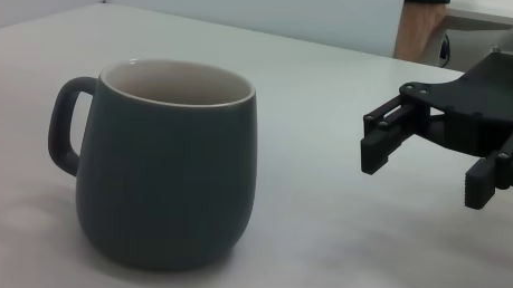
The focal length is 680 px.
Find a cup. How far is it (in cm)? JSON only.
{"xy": [163, 170], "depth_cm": 32.8}
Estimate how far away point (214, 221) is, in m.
0.342
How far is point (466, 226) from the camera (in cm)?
43.7
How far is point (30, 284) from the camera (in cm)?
32.2
